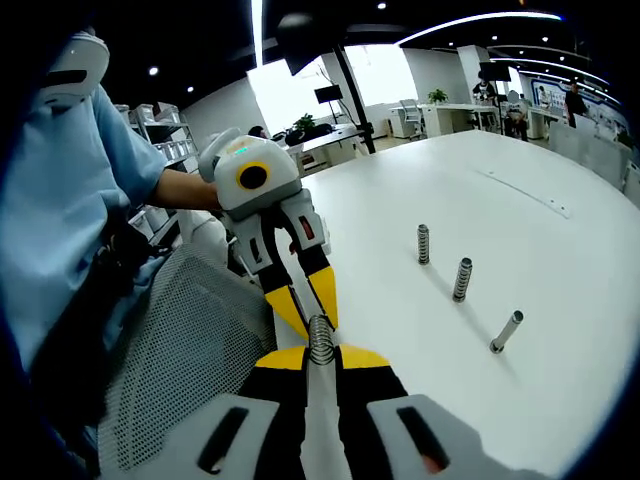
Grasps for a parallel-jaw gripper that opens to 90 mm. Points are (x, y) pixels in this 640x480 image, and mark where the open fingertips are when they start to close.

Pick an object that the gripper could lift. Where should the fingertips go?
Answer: [[441, 279], [482, 283]]

